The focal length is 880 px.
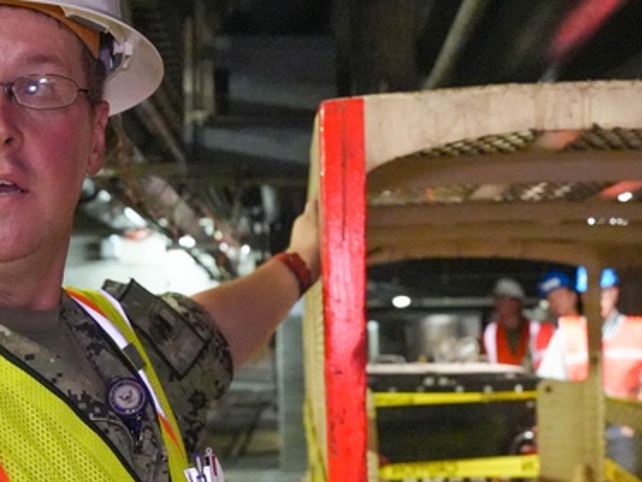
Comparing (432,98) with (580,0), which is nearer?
(432,98)

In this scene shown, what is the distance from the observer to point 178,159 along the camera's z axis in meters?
6.66

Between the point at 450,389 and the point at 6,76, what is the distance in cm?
456

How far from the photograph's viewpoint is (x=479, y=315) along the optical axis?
1693cm

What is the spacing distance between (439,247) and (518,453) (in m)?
2.14

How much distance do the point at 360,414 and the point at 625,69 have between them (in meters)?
4.05

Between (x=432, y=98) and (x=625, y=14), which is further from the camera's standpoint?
(x=625, y=14)

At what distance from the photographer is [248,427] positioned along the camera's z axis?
1696cm

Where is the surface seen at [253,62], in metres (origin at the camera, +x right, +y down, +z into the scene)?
(-0.38, -1.06, 5.66)

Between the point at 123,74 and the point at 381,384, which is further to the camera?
the point at 381,384

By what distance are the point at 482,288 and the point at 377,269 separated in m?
4.10

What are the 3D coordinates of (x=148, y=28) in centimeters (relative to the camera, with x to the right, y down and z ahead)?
(-102, -127, 580)

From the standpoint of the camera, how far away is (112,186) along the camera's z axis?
7.52 m

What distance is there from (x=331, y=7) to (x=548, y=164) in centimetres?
288

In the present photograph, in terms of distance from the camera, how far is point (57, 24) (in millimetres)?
1685

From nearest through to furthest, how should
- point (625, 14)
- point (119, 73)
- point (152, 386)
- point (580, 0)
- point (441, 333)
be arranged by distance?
point (152, 386) < point (119, 73) < point (580, 0) < point (625, 14) < point (441, 333)

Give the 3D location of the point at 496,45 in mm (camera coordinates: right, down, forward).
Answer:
(1015, -1093, 5139)

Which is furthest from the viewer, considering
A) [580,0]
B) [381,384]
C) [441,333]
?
[441,333]

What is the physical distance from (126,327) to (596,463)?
3719mm

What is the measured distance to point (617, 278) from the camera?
6.12 meters

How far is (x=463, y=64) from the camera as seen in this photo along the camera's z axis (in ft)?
19.7

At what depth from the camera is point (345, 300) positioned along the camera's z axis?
6.63 feet

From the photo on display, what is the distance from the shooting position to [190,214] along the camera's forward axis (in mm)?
9833
